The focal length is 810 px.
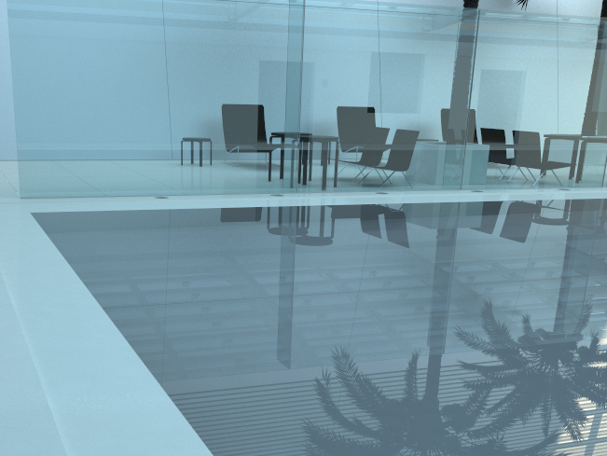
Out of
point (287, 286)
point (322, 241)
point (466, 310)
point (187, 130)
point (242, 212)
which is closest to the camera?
point (466, 310)

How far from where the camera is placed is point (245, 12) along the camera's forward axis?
11.6 m

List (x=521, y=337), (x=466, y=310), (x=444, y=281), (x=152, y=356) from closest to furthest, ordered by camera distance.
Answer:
1. (x=152, y=356)
2. (x=521, y=337)
3. (x=466, y=310)
4. (x=444, y=281)

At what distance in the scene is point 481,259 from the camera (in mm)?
7818

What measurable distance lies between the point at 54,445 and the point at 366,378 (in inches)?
69.8

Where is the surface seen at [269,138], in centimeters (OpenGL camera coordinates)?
(-50, 124, -1196)

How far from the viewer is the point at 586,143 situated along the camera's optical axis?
561 inches

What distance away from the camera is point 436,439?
353cm

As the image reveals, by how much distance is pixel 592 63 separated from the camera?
14018 millimetres

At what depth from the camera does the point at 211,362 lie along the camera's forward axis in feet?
14.6

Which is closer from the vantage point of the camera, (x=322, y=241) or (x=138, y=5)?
(x=322, y=241)

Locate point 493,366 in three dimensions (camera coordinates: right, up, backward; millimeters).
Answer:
(1075, -784, -4596)

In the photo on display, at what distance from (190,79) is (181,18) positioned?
76cm

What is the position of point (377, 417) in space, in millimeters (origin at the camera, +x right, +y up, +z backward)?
(350, -884, -3761)

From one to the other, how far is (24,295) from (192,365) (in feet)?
6.29

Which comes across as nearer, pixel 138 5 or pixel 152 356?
pixel 152 356

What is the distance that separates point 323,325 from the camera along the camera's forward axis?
530 cm

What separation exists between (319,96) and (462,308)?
6763mm

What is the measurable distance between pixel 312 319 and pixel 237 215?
15.7 feet

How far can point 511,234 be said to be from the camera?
9389mm

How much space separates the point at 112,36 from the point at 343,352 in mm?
7389

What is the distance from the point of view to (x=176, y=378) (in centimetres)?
418

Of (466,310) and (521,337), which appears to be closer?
(521,337)
